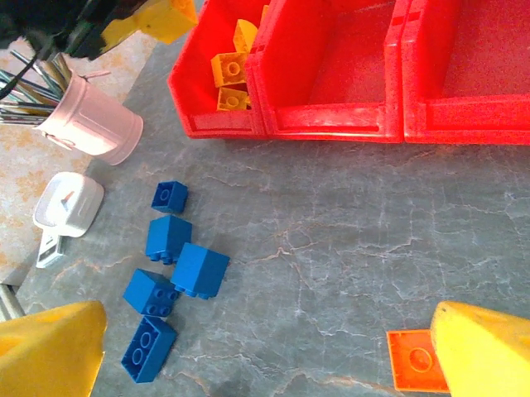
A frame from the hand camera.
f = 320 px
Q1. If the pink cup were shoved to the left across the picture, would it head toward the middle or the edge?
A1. the edge

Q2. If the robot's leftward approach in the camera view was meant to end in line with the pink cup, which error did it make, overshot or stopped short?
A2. stopped short

